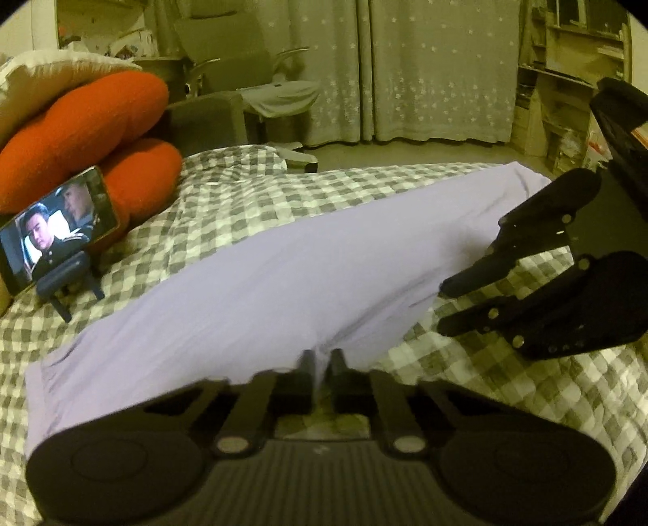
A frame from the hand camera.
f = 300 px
Question: distance the lavender garment at (284, 275) and the starred curtain at (425, 73)
[A] 75.9 inches
[B] 36.8 inches
Answer: A

Question: For the checked bedspread at (227, 194) and the orange cushion at (89, 113), which is farther from the camera?
[A] the checked bedspread
[B] the orange cushion
Answer: A

Question: distance camera the starred curtain at (425, 73)
[A] 57.8 inches
[B] 113.8 inches
[C] 224.0 inches
[D] 441.1 inches
Answer: A

